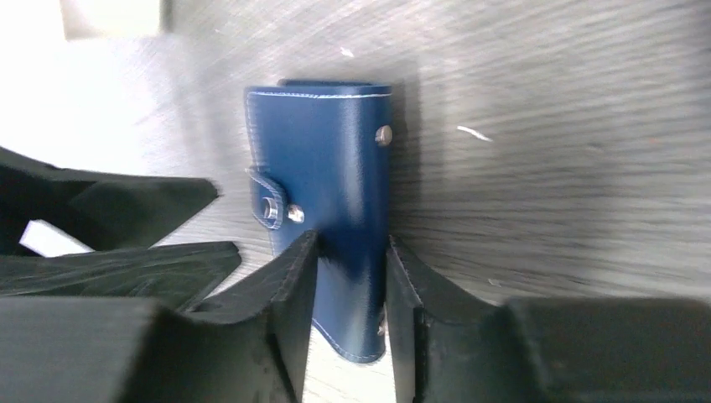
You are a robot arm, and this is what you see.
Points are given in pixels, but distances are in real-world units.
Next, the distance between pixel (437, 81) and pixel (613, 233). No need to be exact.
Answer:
Roughly 7 cm.
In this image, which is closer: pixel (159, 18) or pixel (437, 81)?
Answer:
Pixel (437, 81).
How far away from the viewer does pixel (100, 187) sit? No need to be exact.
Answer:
Roughly 19 cm.
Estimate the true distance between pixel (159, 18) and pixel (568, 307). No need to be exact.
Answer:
Roughly 30 cm.
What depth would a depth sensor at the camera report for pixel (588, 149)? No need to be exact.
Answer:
Roughly 10 cm.
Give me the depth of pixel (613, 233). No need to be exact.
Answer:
Roughly 10 cm.
